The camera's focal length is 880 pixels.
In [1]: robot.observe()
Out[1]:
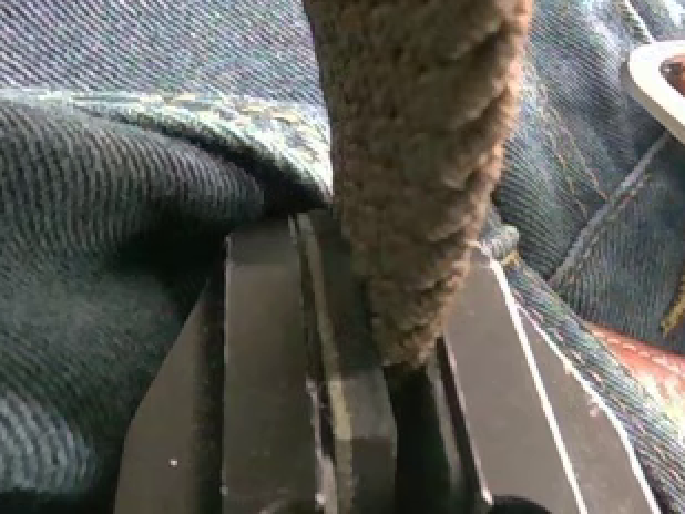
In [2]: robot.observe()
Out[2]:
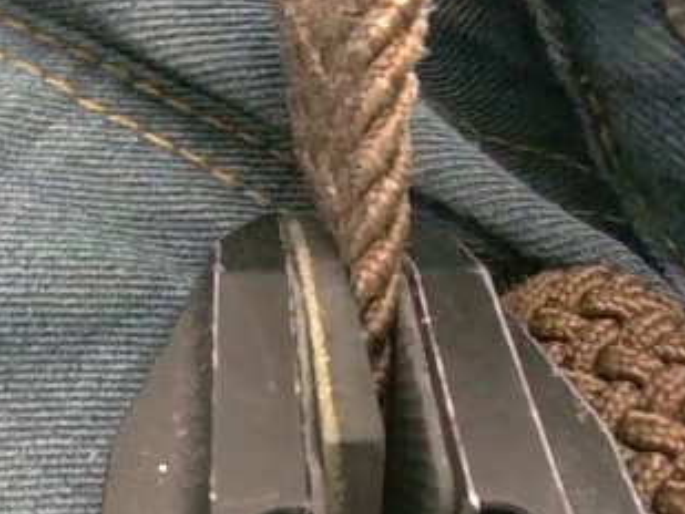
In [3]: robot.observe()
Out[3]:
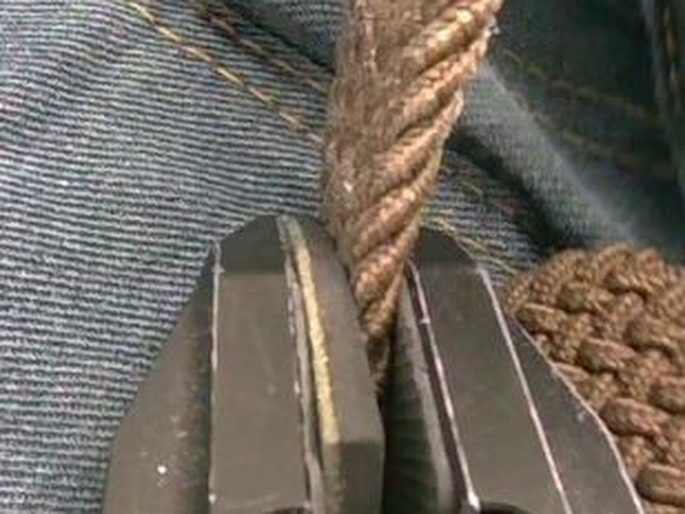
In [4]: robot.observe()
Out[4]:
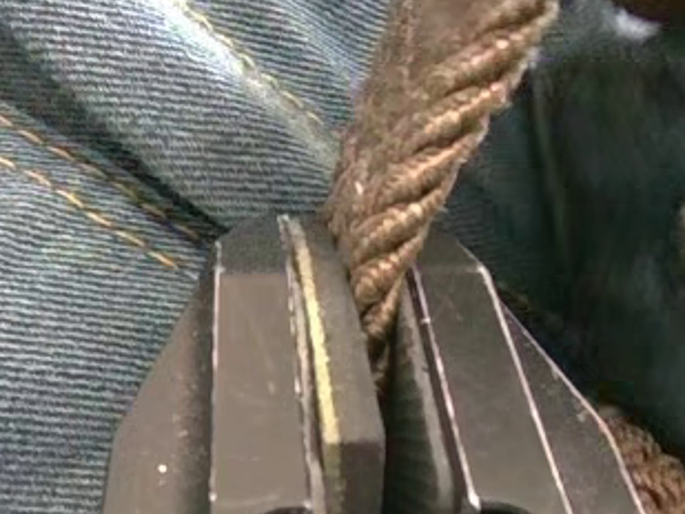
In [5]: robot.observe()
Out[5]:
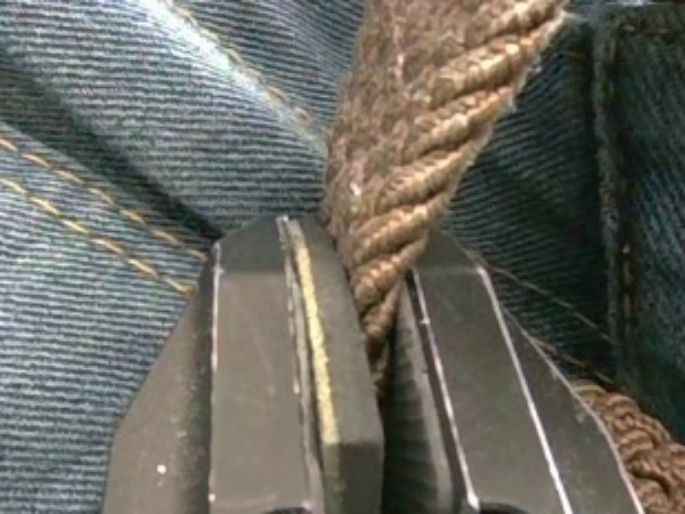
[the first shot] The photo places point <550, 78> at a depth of 0.164 m.
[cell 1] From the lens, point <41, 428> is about 0.068 m away.
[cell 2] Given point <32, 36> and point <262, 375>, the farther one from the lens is point <32, 36>.
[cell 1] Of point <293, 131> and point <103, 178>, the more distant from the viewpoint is point <293, 131>.
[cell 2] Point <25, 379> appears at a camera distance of 0.089 m.
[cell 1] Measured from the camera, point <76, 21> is 0.106 m away.
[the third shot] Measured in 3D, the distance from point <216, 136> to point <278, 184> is 0.010 m.
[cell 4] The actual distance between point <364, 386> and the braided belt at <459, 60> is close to 0.025 m.
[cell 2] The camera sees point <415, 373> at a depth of 0.067 m.
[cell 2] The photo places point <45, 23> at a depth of 0.101 m.
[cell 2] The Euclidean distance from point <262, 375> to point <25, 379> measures 0.037 m.
